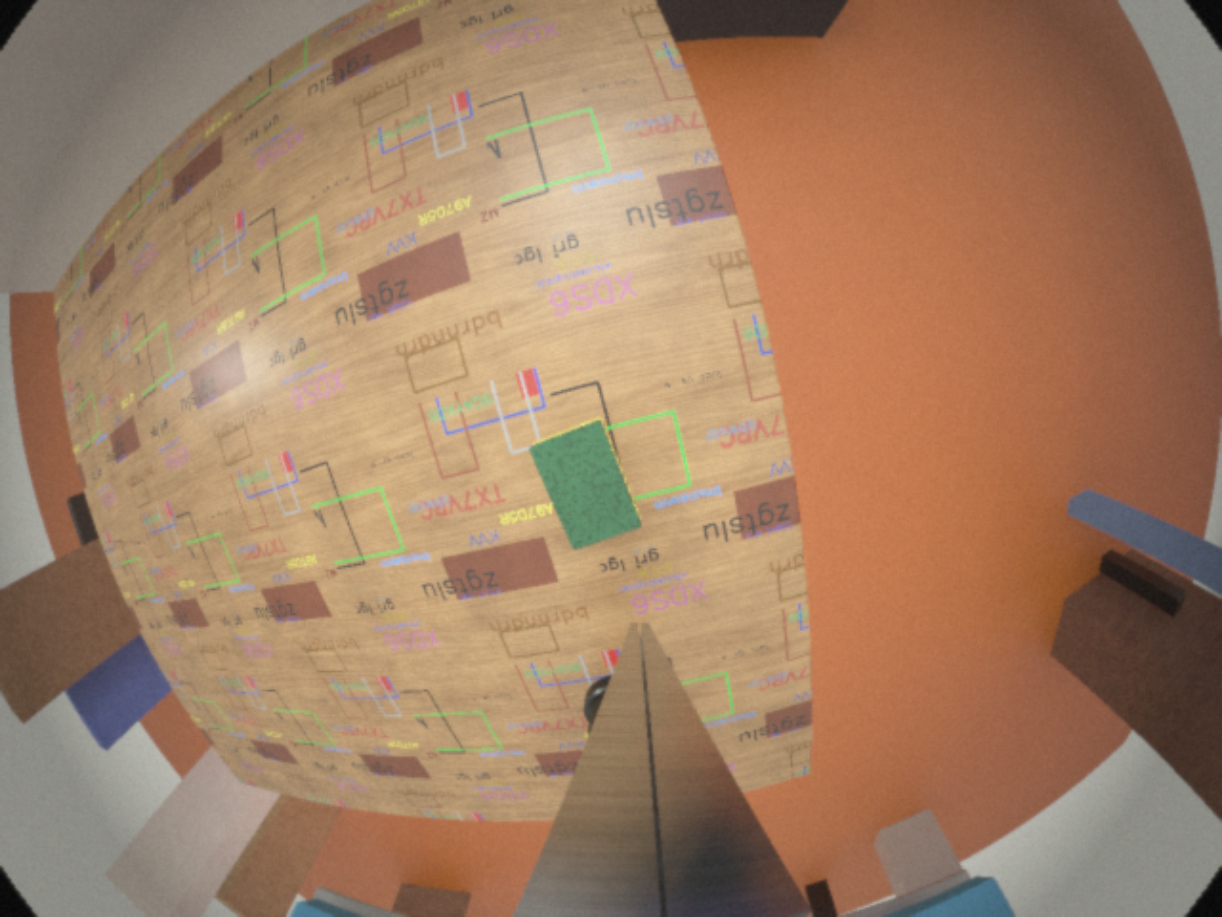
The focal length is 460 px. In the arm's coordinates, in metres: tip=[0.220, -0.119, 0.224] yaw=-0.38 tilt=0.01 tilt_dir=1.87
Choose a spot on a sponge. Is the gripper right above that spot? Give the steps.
Sponge: pixel (587, 484)
Where the gripper would land: (628, 464)
Error right in the picture ≈ -0.035 m
Error up in the picture ≈ -0.011 m
Picture right, in the arm's axes = (cos(yaw), sin(yaw)) = (cos(-0.38), sin(-0.38)) = (0.929, -0.371)
Picture up, in the arm's axes = (-sin(yaw), cos(yaw)) = (0.371, 0.929)
Move = error right × picture right + error up × picture up = -0.035 × (0.929, -0.371) + (-0.011) × (0.371, 0.929) = (-0.037, 0.003) m
Goal = tip + move = (0.220, -0.119) + (-0.037, 0.003) = (0.183, -0.116) m
Length of the move = √((-0.037)² + 0.003²) = 0.037 m
Lined up (within 0.02 m)? 0.037 ≥ 0.02, so no
